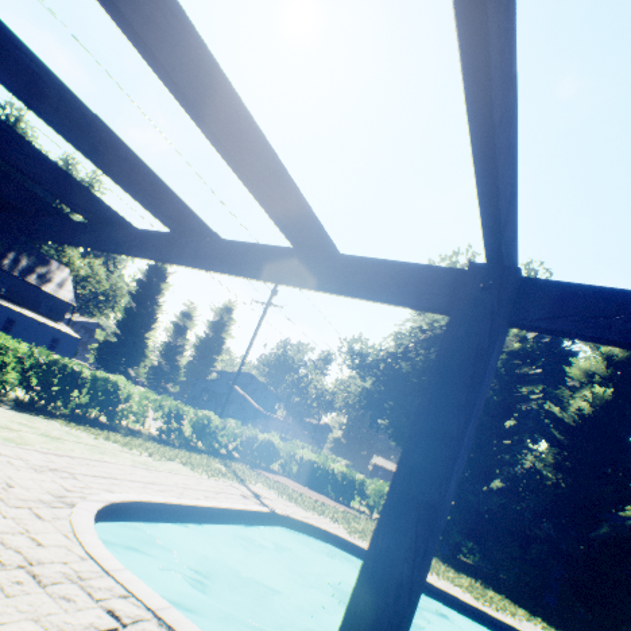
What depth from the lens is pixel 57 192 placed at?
8.16 ft

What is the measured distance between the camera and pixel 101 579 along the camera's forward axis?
4402 mm

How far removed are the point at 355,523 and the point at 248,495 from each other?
615cm

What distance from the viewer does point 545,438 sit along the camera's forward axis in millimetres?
19330

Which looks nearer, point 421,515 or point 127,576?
point 421,515

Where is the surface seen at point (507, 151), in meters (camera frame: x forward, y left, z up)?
(1.15, -0.47, 0.39)

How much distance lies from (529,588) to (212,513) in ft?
60.2

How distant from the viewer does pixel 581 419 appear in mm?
18065

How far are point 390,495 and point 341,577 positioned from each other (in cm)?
1368

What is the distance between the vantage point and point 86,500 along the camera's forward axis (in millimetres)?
6544

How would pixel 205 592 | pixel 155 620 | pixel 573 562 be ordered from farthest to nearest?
pixel 573 562 > pixel 205 592 > pixel 155 620

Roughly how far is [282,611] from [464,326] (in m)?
14.3

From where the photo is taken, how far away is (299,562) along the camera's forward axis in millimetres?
12790

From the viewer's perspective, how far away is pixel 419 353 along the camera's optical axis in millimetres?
36597

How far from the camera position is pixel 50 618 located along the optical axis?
3.38 metres

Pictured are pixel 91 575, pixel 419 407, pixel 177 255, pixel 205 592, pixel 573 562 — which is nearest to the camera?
pixel 419 407

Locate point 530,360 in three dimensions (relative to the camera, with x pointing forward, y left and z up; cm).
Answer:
(2119, -1008, -229)

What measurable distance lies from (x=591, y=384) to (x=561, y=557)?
284 inches

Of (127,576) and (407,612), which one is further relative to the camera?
(127,576)

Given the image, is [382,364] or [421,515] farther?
[382,364]

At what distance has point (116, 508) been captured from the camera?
734 centimetres

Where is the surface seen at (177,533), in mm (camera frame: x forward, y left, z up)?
(8982, 3105, -4898)

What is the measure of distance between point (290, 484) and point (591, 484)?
13.5m
